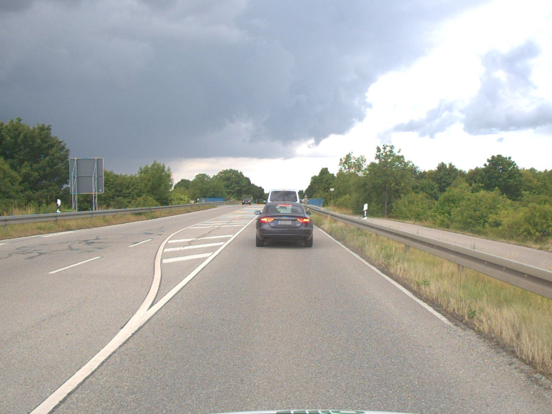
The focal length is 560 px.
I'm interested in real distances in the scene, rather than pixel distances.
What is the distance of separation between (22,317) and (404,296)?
18.1 ft

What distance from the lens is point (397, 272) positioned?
1121 cm

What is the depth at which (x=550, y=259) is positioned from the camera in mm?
15138

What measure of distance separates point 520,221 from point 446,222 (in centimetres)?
923

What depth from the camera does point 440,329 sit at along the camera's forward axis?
6.60 metres

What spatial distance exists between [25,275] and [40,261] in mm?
2290

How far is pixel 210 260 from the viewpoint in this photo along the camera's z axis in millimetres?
13625

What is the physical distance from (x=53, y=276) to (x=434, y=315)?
23.6ft

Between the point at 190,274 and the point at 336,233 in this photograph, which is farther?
the point at 336,233

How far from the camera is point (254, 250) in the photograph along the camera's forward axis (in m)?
16.2

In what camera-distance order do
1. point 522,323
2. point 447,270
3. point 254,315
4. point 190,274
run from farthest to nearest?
point 190,274
point 447,270
point 254,315
point 522,323

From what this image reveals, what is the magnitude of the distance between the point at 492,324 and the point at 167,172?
57644mm

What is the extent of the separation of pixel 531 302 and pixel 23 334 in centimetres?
611

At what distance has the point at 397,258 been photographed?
40.6ft

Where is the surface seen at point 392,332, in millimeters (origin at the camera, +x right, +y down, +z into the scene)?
(1355, 1382, 6440)

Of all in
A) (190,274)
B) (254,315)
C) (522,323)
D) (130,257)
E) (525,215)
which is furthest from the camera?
(525,215)

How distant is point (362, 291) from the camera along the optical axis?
926 cm

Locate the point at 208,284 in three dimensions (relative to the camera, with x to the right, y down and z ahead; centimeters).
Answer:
(-120, 131, 994)

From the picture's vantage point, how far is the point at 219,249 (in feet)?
54.3

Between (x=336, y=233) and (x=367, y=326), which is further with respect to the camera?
(x=336, y=233)

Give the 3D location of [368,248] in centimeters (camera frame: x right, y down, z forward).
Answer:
(253, 109, 1514)

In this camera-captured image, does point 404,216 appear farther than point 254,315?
Yes

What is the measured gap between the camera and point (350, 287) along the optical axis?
31.8 feet
